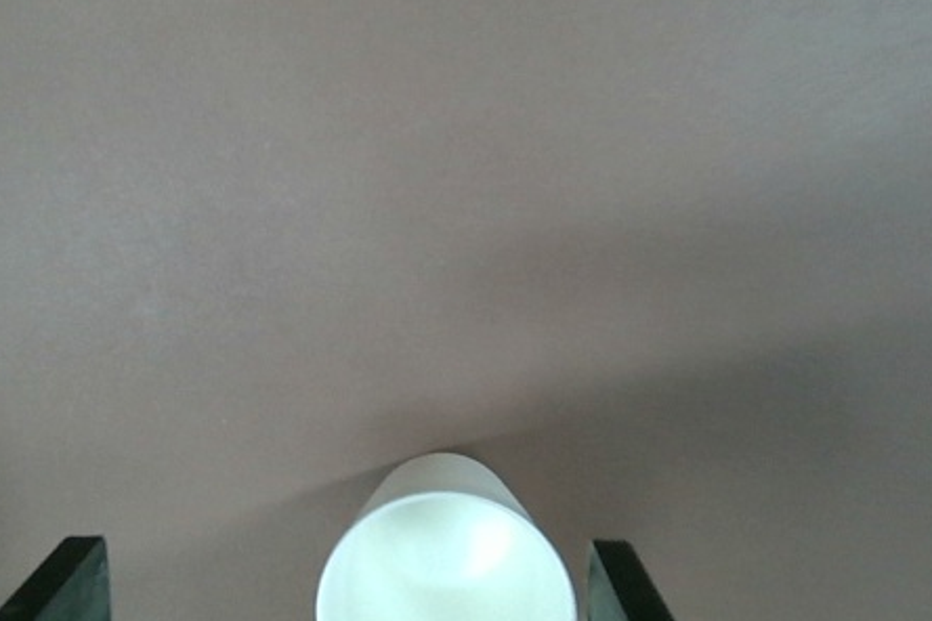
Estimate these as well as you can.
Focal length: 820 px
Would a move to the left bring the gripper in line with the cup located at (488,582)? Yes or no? no
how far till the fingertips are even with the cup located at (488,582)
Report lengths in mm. 142 mm
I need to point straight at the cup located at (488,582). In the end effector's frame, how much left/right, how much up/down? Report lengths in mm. right by 44 mm; down by 67 mm
